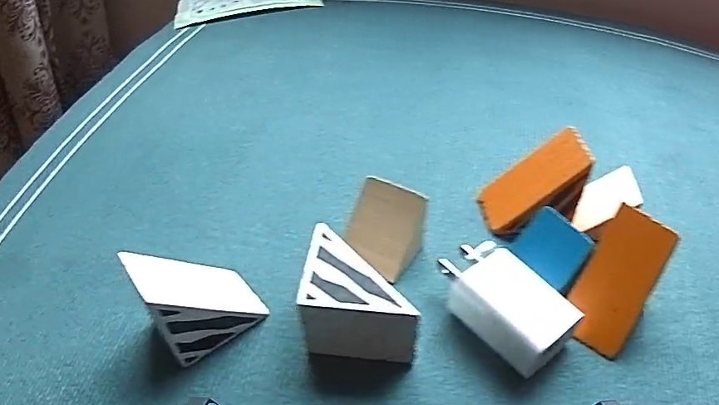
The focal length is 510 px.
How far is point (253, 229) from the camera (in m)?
0.235
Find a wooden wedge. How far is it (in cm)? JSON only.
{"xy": [392, 224], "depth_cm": 21.6}
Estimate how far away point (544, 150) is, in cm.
23.7
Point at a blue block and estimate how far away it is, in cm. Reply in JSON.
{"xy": [554, 249], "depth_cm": 20.6}
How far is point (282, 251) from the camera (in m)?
0.225
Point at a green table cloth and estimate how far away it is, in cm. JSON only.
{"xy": [401, 100], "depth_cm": 32.3}
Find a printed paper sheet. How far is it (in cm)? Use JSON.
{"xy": [247, 0], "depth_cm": 45.1}
